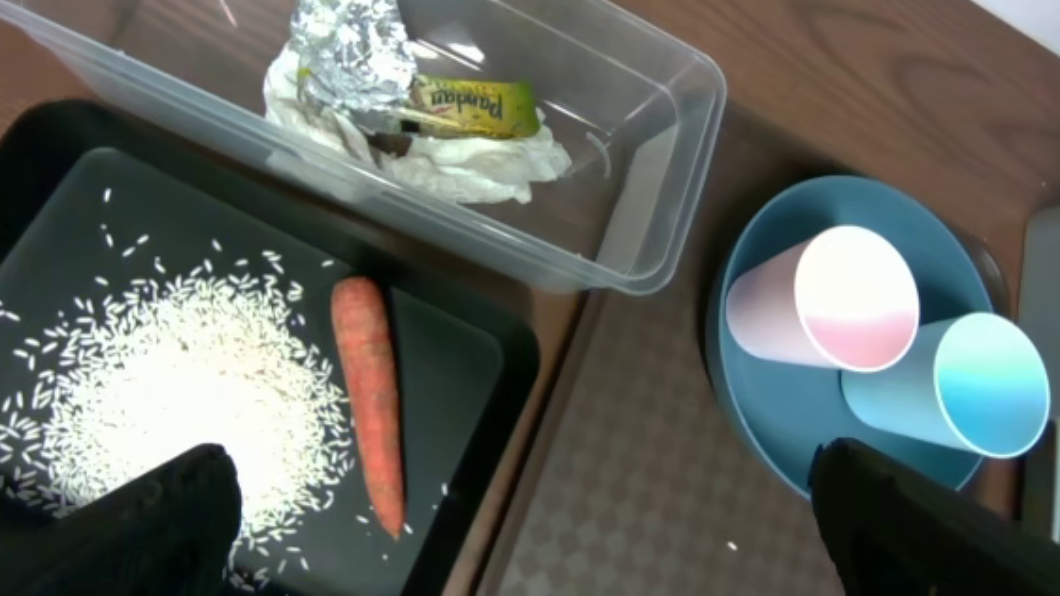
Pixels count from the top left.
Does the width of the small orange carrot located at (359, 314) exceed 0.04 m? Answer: No
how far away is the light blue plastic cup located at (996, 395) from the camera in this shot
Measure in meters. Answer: Maybe 0.345 m.
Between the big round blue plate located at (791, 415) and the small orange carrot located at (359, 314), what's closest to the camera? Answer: the small orange carrot
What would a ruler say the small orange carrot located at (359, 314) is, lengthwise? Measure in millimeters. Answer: around 133 mm
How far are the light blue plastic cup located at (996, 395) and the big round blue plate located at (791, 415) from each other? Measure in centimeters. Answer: Roughly 11.0 cm.
